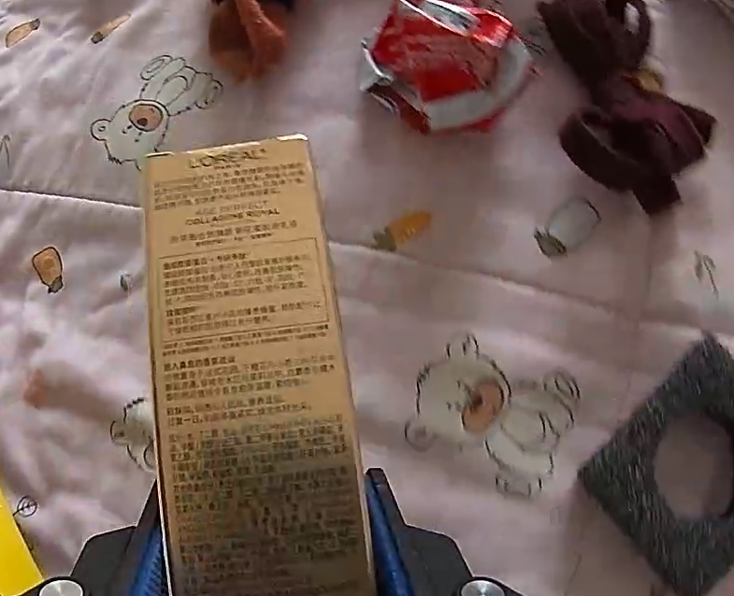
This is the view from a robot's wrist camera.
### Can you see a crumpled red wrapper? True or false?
true

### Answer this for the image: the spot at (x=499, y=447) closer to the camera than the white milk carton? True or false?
not visible

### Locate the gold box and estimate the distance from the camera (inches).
(x=259, y=428), 4 inches

